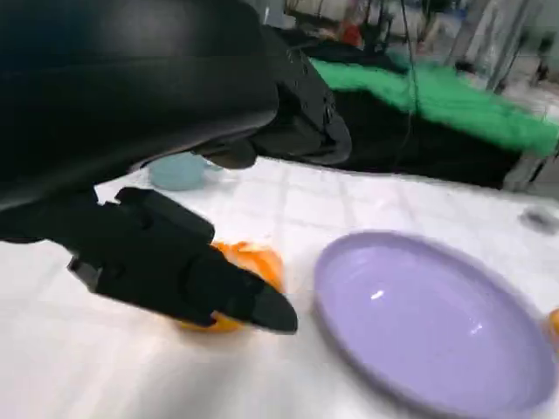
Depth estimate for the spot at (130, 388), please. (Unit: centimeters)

21.2 cm

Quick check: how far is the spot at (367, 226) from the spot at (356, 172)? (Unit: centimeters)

37.5 cm

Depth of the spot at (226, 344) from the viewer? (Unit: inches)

9.9 in

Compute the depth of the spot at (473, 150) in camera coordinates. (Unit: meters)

0.789 m

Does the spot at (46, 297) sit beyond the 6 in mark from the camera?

yep

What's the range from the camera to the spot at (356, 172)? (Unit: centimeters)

79.2 cm

